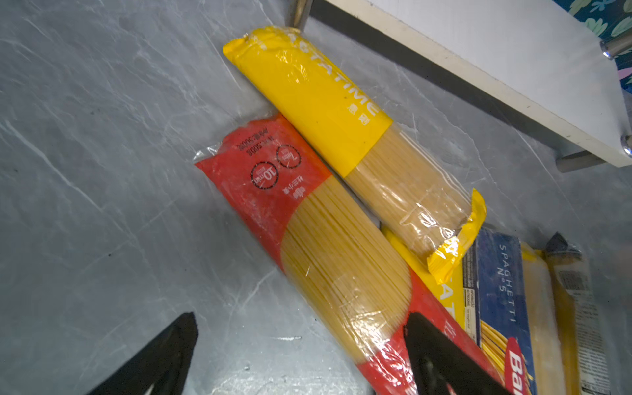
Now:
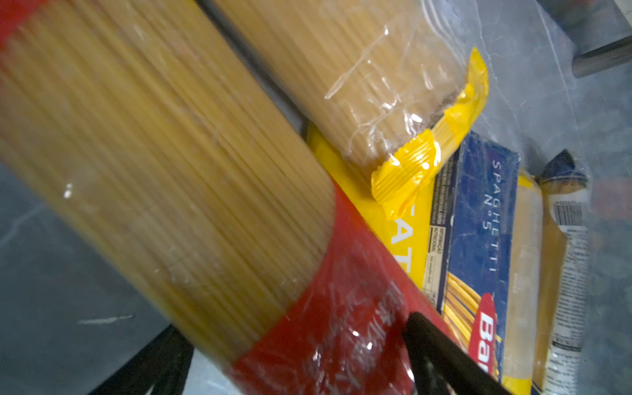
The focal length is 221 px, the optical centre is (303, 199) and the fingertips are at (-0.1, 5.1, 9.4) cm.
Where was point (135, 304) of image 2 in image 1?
[302, 330]
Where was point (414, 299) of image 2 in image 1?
[463, 336]
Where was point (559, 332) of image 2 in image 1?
[585, 379]
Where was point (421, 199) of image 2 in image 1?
[456, 272]
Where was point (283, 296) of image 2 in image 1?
[393, 323]
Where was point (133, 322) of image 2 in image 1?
[301, 341]
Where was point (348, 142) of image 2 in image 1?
[412, 242]
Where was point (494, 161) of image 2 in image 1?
[500, 245]
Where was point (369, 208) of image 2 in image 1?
[426, 277]
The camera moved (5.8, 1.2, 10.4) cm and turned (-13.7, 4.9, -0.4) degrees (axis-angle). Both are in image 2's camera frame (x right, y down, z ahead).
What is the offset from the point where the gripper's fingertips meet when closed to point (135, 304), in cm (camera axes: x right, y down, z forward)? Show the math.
Same point in image 1: (302, 330)
Lens distortion: small
Without the rotation = (302, 330) rotated by (13.7, -4.9, 0.4) degrees = (283, 267)
Shift in x = 283 - 135 = 148 px
Pixels from centre = 283 - 303 = -20 px
Depth = (focal length * move right - pixels from centre * move ahead) / shift = (221 * 5.8 - (-20) * 10.4) / 148 = (1281.8 - (-208)) / 148 = 1489.8 / 148 = 10.1 cm
Right of the camera ~ -7.7 cm
Down from the camera ~ 4.5 cm
From the fingertips = (right, down, depth) - fingertips = (-7.7, 4.5, 10.1) - (-0.1, 5.1, 9.4) = (-7.6, -0.6, 0.7) cm
Is that point where the fingertips would close? no
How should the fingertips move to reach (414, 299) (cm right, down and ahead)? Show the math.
Same point in image 1: (463, 336)
Lens distortion: small, but non-square pixels can throw off triangulation
Depth ~ 10.3 cm
Right of the camera ~ 5.2 cm
Down from the camera ~ 4.3 cm
From the fingertips = (right, down, depth) - fingertips = (5.2, 4.3, 10.3) - (-0.1, 5.1, 9.4) = (5.3, -0.8, 0.9) cm
Is that point where the fingertips would close? no
